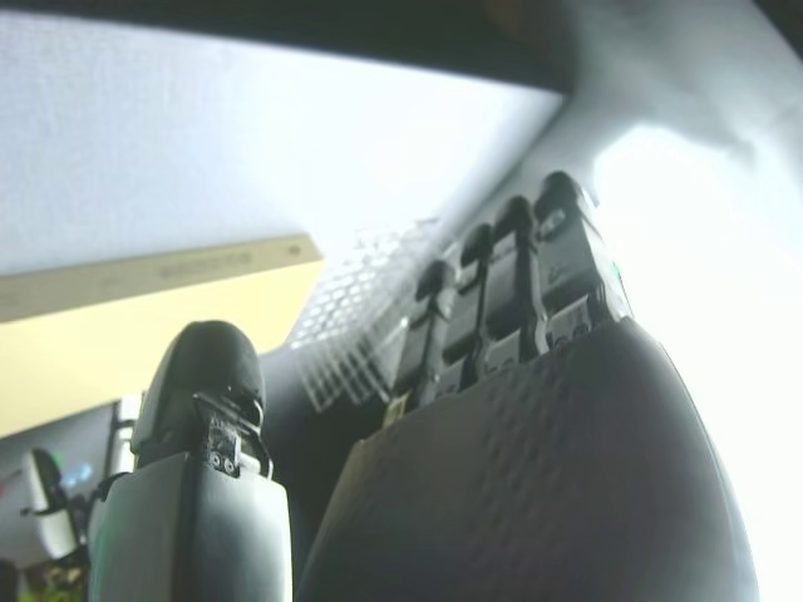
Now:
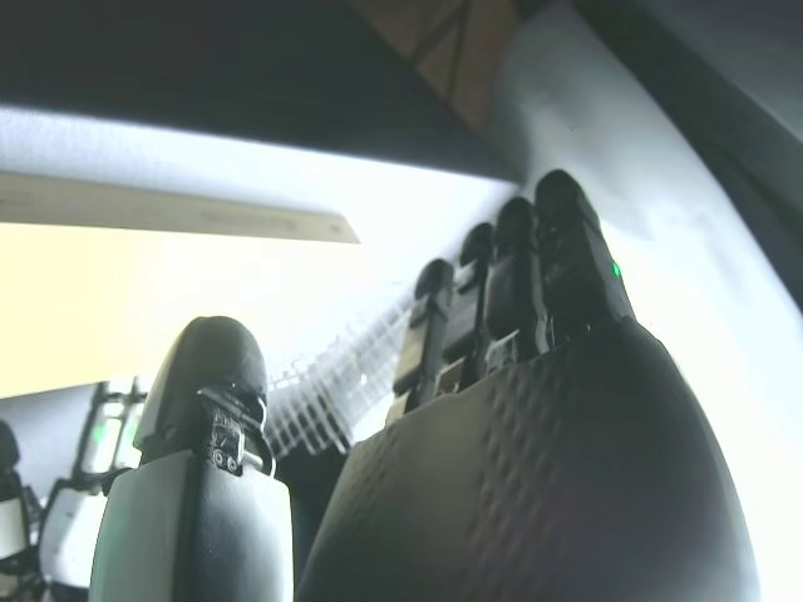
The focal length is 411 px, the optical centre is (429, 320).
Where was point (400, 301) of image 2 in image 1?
[436, 242]
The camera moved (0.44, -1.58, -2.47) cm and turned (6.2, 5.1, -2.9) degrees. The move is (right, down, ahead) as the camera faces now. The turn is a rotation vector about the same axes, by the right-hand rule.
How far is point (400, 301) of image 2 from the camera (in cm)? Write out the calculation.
Match in image 1: (436, 242)
Lens distortion: small
With the camera's turn undone = (436, 242) rotated by (-6.2, -5.1, 2.9) degrees = (402, 287)
Parallax in y = 287 - 301 = -14 px
Pixels from centre = 287 - 320 = -33 px
Depth = (focal length * move down - pixels from centre * move ahead) / parallax = (411 * (-1.58) - (-33) * (-2.47)) / (-14) = (-649.38 - 81.51) / (-14) = -730.89 / (-14) = 52.2 cm
